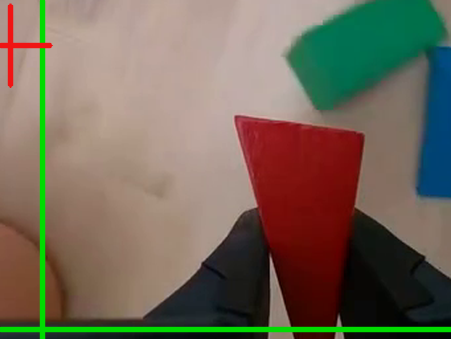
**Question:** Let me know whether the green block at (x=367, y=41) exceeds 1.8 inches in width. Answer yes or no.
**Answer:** no

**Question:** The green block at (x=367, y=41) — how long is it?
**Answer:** Roughly 2.4 inches.

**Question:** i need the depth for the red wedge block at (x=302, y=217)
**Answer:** That's 3.2 inches.

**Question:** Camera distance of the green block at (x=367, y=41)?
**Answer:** 6.6 inches from the camera.

